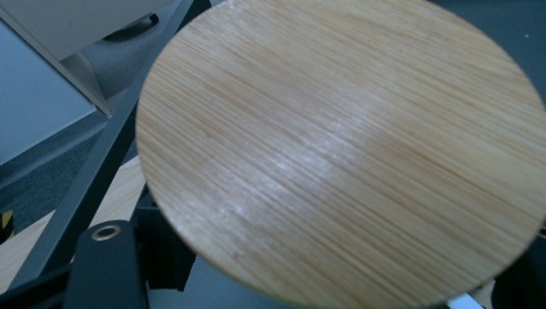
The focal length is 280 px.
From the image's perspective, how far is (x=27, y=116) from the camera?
1.148m

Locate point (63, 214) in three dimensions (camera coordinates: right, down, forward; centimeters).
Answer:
(-8.8, 2.5, 11.7)

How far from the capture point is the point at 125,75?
1463 mm

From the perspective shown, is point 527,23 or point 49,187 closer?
point 527,23

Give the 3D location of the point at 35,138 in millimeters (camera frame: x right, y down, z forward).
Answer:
(-1042, -74, 1214)

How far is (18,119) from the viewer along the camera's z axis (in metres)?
1.135

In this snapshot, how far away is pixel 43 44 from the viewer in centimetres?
108.1

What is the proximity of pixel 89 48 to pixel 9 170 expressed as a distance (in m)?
0.858

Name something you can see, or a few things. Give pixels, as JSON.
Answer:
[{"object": "bamboo-lidded jar", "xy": [341, 147]}]

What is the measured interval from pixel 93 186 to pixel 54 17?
1.316m

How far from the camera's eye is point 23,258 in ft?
0.975

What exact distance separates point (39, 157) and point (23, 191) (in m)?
0.156

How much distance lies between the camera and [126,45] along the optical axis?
163.0 centimetres

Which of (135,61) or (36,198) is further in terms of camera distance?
(135,61)

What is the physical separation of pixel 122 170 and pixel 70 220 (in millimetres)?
247

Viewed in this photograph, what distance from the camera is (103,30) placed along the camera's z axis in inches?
46.31

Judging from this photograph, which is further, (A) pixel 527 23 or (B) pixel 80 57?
(B) pixel 80 57

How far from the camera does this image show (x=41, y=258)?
10.7cm
